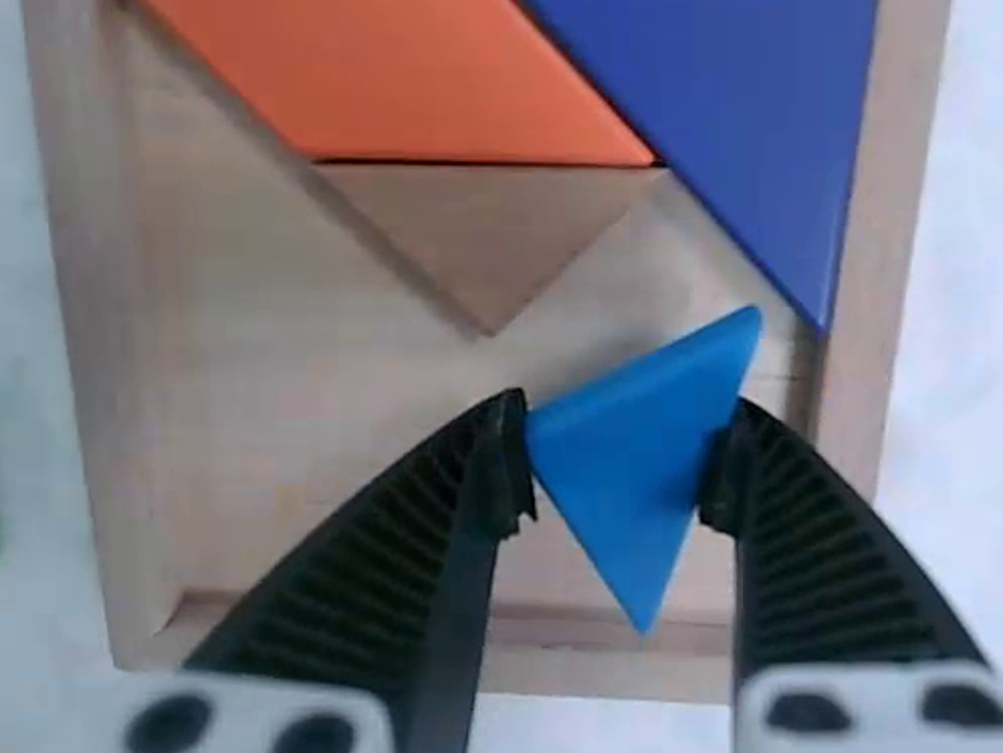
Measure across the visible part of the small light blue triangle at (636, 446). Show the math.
True size ≈ 2.5 cm
Opposite edges: (533, 408), (701, 471)
Size in pixels = √((701 − 533)² + (471 − 408)²) = 179 px
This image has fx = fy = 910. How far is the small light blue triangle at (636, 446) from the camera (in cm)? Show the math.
Depth = focal length × true size / size in pixels = 910 × 2.5 / 179 = 12.7 cm
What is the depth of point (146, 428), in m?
0.145
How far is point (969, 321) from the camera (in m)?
0.139
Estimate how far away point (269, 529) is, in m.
0.151
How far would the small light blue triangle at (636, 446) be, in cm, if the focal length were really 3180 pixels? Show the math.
Depth = focal length × true size / size in pixels = 3180 × 2.5 / 179 = 44.4 cm
